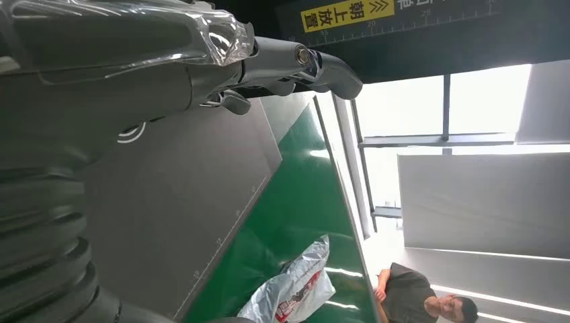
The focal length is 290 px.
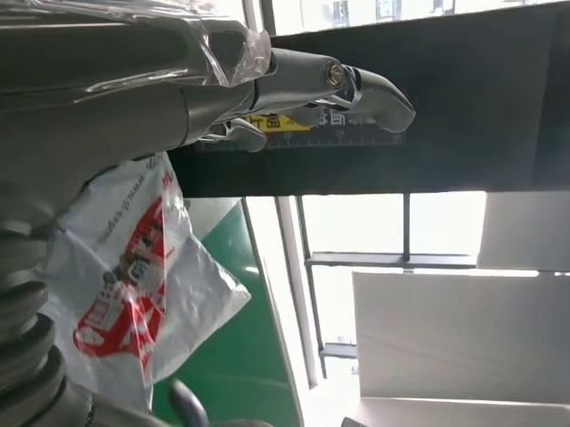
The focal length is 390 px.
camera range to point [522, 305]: 213.7cm
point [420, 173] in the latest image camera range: 33.5cm
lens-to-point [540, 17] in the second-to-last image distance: 23.2cm
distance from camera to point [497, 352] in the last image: 224.5cm
